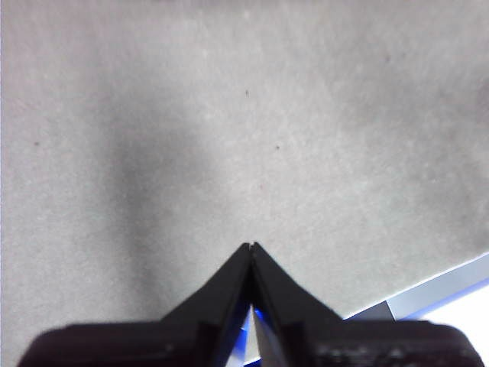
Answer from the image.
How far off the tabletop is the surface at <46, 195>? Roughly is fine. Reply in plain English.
It's 0 centimeters up.
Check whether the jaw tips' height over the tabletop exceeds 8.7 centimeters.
Yep.
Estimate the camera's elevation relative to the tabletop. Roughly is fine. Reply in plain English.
The camera is at 34 centimeters.
